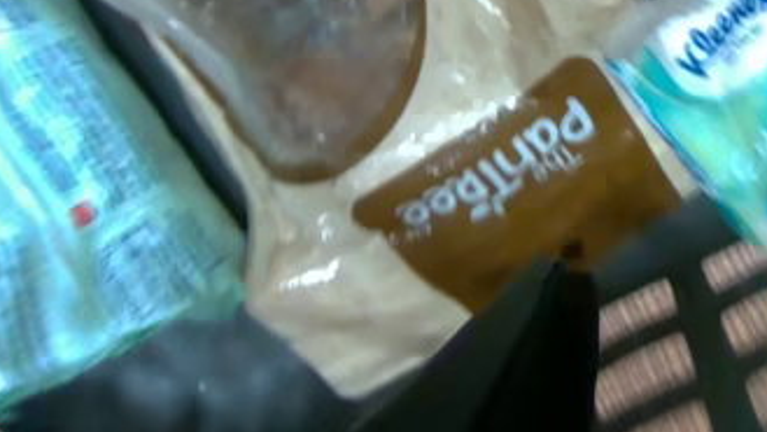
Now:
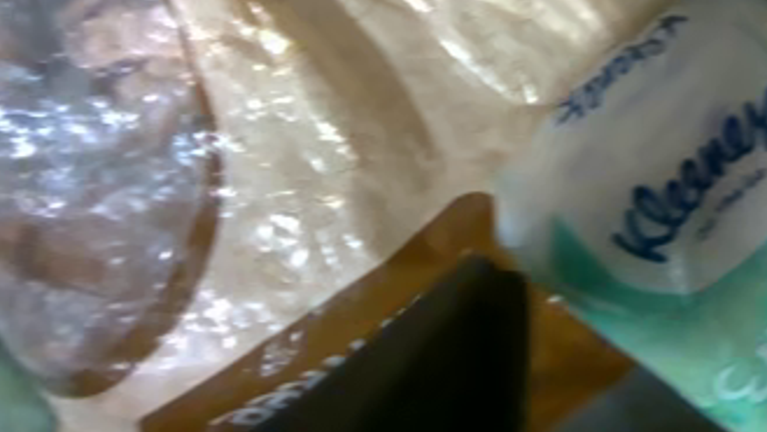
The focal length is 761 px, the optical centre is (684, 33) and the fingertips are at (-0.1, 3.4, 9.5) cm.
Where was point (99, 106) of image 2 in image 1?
out of view
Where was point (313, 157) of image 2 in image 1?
[483, 25]
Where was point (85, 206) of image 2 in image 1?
[339, 52]
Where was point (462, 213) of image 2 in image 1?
[567, 68]
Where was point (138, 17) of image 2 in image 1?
out of view
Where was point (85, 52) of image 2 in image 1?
out of view
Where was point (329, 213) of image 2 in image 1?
[492, 62]
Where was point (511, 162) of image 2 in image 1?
[599, 37]
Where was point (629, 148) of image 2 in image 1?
[687, 8]
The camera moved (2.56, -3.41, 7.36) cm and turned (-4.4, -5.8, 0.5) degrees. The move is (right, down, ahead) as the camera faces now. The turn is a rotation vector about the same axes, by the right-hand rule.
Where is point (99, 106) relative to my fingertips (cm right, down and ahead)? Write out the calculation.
In image 1: out of view, so can't triangulate
Depth by eye ≈ 10.7 cm
Right of the camera ≈ -8.4 cm
Down from the camera ≈ 1.0 cm
Offset = (right, down, depth) - fingertips = (-8.4, 1.0, 10.7) - (-0.1, 3.4, 9.5) = (-8.3, -2.4, 1.2) cm
Between the fingers? no
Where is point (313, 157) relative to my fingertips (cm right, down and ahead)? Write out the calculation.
In image 1: (483, 25)
Lens distortion: small
Without the rotation = (483, 25) rotated by (4.4, 5.8, -0.5) degrees = (563, -31)
Shift in x = 563 - 313 = 250 px
Pixels from centre = 563 - 684 = -121 px
Depth = (focal length * move right - pixels from centre * move ahead) / shift = (761 * 2.56 - (-121) * 7.36) / 250 = (1948.16 - (-890.56)) / 250 = 2838.72 / 250 = 11.4 cm
Right of the camera = (x - centre x) * depth / focal length = (313 - 684) * 11.4 / 761 = -5.6 cm
Down from the camera = (y - centre y) * depth / focal length = (157 - 33) * 11.4 / 761 = 1.9 cm
Offset = (right, down, depth) - fingertips = (-5.6, 1.9, 11.4) - (-0.1, 3.4, 9.5) = (-5.5, -1.5, 1.9) cm
Between the fingers? no
